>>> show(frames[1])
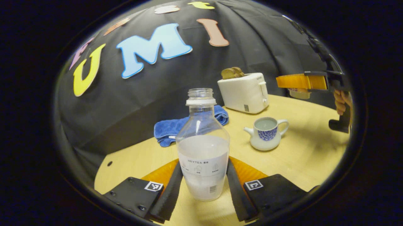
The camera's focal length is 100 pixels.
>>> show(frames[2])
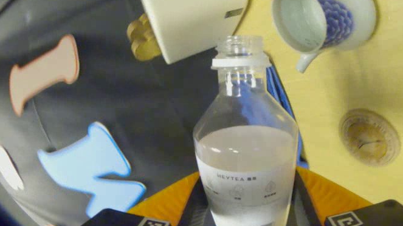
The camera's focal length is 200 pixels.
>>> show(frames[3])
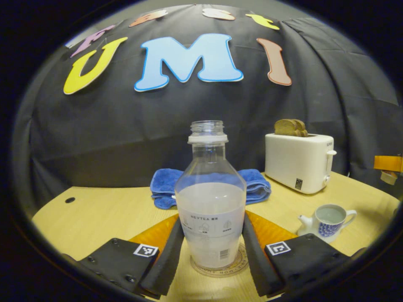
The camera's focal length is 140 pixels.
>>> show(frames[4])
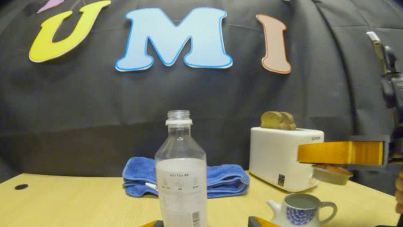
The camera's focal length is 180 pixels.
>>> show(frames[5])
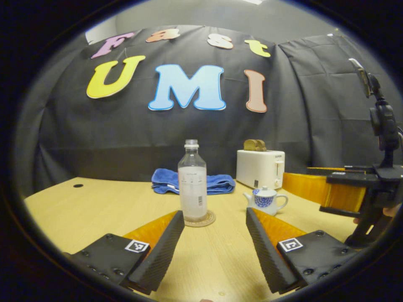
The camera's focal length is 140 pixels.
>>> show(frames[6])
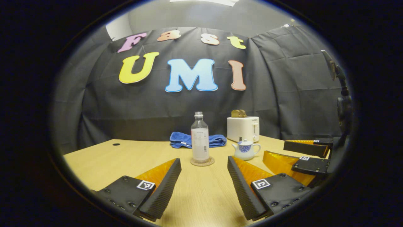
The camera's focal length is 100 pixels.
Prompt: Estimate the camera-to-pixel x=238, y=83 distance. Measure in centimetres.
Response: About 72.2 centimetres

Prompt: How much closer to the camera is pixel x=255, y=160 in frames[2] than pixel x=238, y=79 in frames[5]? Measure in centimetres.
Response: 53.3 centimetres

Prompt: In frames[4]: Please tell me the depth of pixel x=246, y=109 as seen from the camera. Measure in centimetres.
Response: About 57.1 centimetres

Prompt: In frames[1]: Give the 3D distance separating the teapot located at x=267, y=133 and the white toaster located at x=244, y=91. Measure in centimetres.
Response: About 22.9 centimetres

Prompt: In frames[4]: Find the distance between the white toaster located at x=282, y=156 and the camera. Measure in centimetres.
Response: About 38.5 centimetres

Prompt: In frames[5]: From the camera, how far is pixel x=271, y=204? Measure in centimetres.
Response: About 25.6 centimetres

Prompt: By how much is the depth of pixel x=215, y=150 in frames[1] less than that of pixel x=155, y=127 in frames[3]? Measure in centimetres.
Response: 32.0 centimetres

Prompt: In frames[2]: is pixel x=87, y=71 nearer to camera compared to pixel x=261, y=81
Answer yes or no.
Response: No

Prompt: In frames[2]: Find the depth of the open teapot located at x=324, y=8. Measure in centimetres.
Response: About 10.0 centimetres

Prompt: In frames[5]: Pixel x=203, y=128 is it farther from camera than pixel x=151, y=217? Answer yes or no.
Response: Yes

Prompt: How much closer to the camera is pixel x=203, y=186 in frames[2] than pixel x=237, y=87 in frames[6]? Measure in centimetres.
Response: 58.6 centimetres

